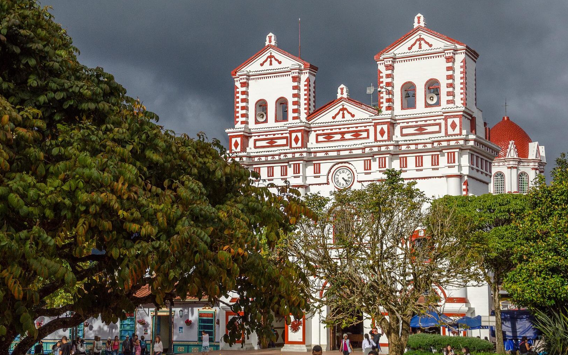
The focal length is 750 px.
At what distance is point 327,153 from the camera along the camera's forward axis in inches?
1722

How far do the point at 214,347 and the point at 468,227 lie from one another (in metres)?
25.4

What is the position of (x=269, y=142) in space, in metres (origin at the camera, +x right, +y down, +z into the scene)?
(-0.90, -2.13, 45.41)

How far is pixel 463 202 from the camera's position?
35778 millimetres

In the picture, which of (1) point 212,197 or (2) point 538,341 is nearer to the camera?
(1) point 212,197

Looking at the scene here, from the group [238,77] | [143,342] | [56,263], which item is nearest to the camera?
[56,263]

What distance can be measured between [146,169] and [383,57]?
33.6 m

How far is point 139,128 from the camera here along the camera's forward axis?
1133 cm

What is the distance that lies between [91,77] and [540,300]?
1918 cm

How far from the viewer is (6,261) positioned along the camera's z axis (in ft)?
29.8

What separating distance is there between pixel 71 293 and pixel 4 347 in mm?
21295

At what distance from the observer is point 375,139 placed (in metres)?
42.7

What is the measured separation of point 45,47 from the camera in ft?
35.8

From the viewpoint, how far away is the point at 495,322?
1308 inches

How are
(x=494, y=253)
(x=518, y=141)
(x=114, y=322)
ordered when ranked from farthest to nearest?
(x=518, y=141) > (x=494, y=253) > (x=114, y=322)

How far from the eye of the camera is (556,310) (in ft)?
87.0

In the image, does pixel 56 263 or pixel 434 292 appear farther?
pixel 434 292

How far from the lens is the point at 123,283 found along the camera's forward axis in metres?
9.71

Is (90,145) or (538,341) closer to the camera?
(90,145)

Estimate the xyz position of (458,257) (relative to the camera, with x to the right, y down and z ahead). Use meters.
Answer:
(5.19, 2.39, 22.52)

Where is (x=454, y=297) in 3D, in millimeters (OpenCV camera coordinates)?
(9091, 6396, 40244)

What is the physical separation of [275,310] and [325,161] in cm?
3243

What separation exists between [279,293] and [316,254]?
412 inches
